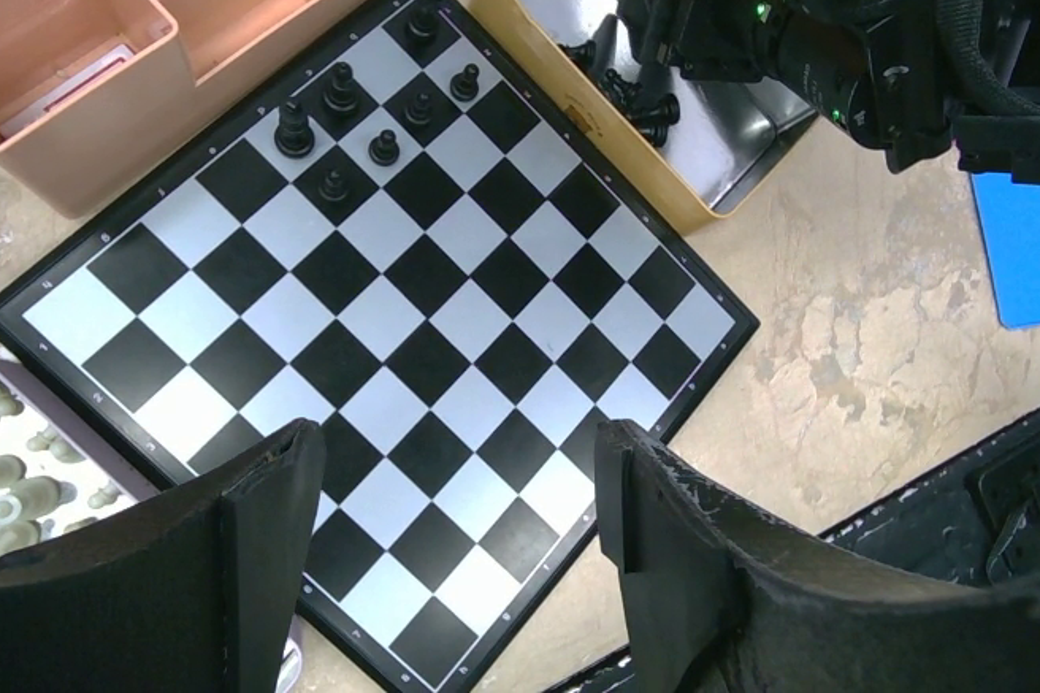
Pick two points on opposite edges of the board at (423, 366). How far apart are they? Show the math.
Real size ≈ 27.8 cm
Edge pixels: (196, 139), (590, 533)
Apparent size = sqrt((590 - 196)^2 + (533 - 139)^2) = 557 px
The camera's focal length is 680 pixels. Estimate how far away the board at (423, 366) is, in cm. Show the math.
Depth = focal length * real size / apparent size = 680 * 27.8 / 557 = 33.9 cm
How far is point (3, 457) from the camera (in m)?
0.293
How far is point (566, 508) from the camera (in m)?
0.353
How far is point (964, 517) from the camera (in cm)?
43.7
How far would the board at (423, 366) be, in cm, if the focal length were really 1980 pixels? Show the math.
Depth = focal length * real size / apparent size = 1980 * 27.8 / 557 = 98.8 cm
